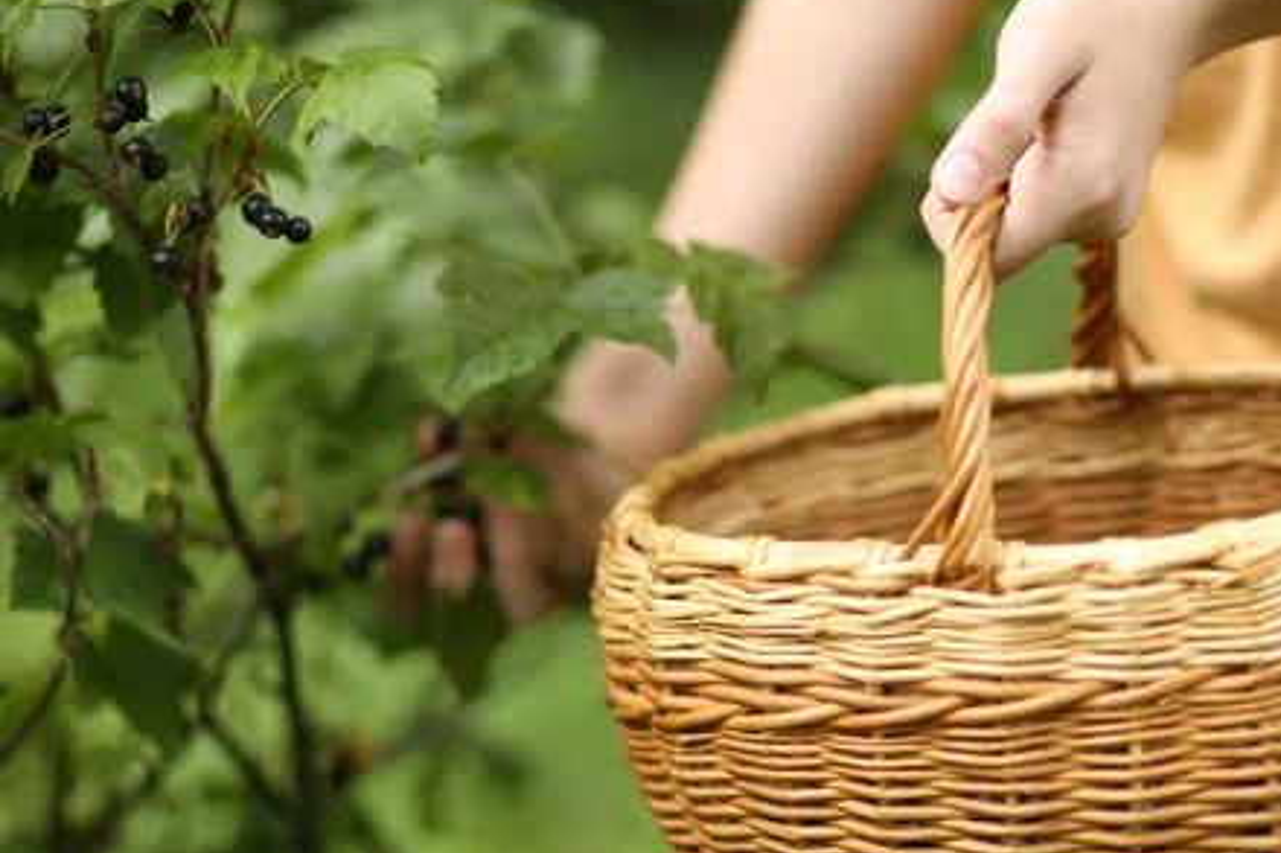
Depth of the wicker basket from the viewer? Round it. 40 inches.
How far away from the viewer does the basket rim sit? Round it. 41 inches.
Find which of the spot at (449, 470) and the basket handle lies farther from the camera. The spot at (449, 470).
Quick one: depth of the spot at (1279, 164)? Round it. 53 inches.
Looking at this photo, what's the depth of the spot at (1040, 39)? Round it. 41 inches.
How far from the camera would you say the spot at (895, 697) is? Round it. 41 inches.
Q: distance between the basket handle seen at (976, 385) and the spot at (1040, 39)? Round it. 5 inches.
